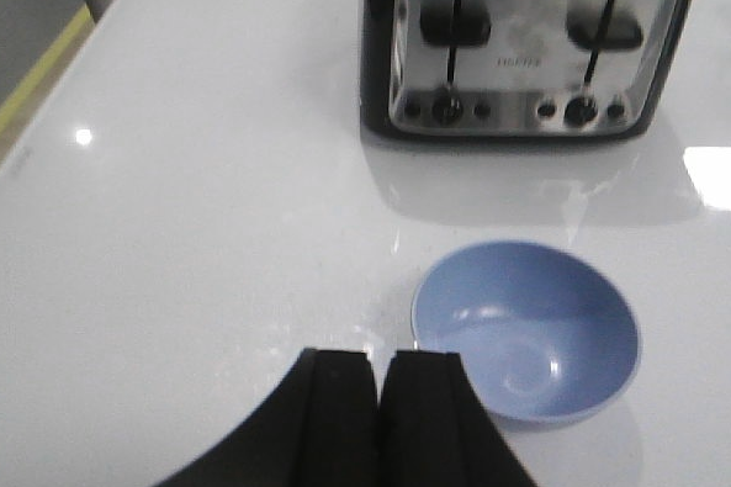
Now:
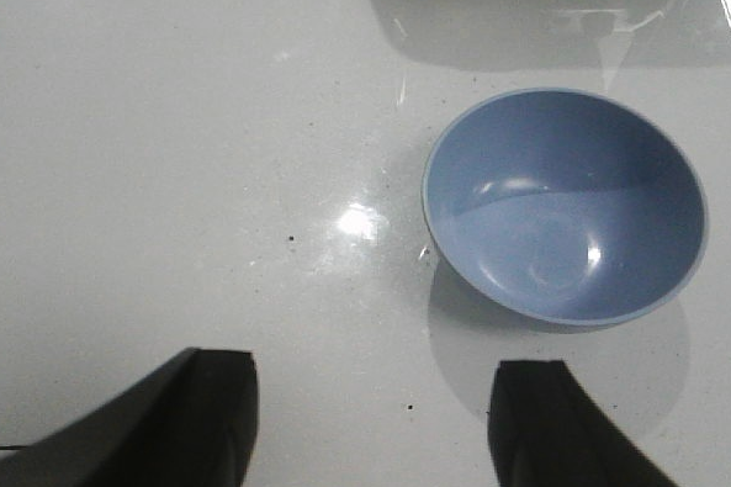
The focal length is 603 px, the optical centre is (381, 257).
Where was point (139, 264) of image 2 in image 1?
[172, 376]
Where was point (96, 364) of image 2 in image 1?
[129, 460]
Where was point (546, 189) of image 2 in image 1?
[513, 317]
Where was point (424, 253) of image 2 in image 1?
hidden
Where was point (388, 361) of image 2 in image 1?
hidden
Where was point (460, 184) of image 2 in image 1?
[442, 311]
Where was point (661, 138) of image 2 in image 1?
[600, 275]
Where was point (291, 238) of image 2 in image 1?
hidden
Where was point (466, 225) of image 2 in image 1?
[448, 345]
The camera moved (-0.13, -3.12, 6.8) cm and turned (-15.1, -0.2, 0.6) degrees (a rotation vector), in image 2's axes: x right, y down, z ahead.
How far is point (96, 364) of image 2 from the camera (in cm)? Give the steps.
Same point in image 1: (129, 460)
Lens distortion: small
Without the rotation = (129, 460) rotated by (15.1, 0.2, -0.6) degrees = (145, 296)
Disparity in y = 296 - 364 = -68 px
Pixels from centre = 296 - 257 = 39 px
Depth = (focal length · move down - pixels from centre · move ahead) / disparity = (603 · (-3.12) - 39 · 6.8) / (-68) = (-1881.36 - 265.2) / (-68) = -2146.56 / (-68) = 31.6 cm
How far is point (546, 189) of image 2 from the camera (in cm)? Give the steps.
Same point in image 1: (513, 317)
Lens distortion: small
Without the rotation = (513, 317) rotated by (15.1, 0.2, -0.6) degrees = (516, 156)
Disparity in y = 156 - 189 = -33 px
Pixels from centre = 156 - 257 = -101 px
Depth = (focal length · move down - pixels from centre · move ahead) / disparity = (603 · (-3.12) - (-101) · 6.8) / (-33) = (-1881.36 - (-686.8)) / (-33) = -1194.56 / (-33) = 36.2 cm
